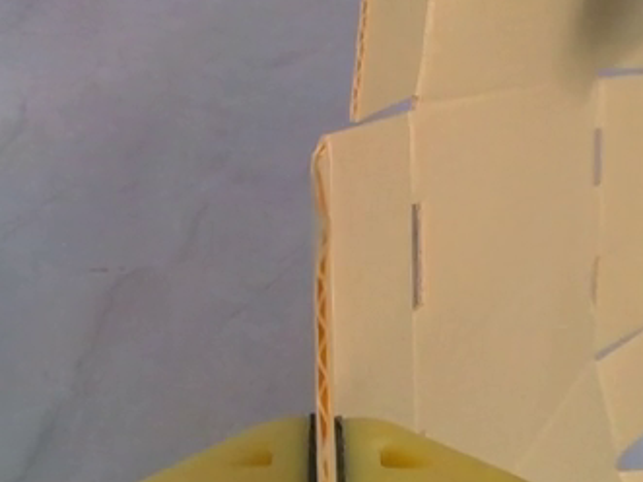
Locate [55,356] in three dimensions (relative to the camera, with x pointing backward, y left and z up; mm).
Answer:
(-375, 129, -55)

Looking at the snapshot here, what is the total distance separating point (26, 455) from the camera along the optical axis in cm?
34.7

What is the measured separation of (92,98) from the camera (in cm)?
47.4

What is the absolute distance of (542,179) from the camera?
199mm

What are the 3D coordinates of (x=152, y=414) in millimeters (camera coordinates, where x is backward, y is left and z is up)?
(-360, 78, -80)

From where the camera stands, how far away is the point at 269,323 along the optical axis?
390 millimetres

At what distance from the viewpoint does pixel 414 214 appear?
0.140 m

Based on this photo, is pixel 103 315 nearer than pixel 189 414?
No

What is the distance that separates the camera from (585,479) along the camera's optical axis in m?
0.249

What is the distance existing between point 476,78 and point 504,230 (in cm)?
4.1

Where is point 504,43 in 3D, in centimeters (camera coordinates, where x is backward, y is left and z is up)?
(-16.4, -4.0, 4.3)

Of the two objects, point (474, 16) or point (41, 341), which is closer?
point (474, 16)

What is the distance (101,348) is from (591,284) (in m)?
0.237

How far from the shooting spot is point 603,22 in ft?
0.703

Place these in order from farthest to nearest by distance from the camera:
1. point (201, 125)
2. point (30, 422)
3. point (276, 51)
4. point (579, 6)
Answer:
point (276, 51) > point (201, 125) > point (30, 422) > point (579, 6)

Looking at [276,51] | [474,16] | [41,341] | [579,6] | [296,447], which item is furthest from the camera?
[276,51]

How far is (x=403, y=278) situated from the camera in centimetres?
13.7

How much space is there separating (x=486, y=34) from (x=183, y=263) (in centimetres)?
28.0

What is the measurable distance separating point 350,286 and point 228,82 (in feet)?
1.275

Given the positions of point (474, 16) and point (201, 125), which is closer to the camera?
point (474, 16)

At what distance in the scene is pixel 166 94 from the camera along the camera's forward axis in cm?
47.9

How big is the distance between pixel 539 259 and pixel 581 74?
0.177ft
